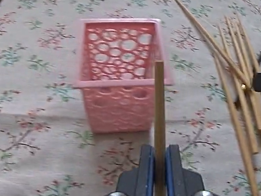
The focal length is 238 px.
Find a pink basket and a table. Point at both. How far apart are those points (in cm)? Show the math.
Pink basket: at (120, 70), depth ≈ 25.3 cm
Table: at (16, 120), depth ≈ 23.7 cm
Offset across the image ≈ 13.6 cm
Depth offset = 25.3 − 23.7 = 1.6 cm
Distance = √(offset across the image² + depth offset²) = √(13.6² + 1.6²) = 13.7 cm
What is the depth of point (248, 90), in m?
0.302
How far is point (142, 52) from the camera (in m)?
0.238
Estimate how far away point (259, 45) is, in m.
0.380
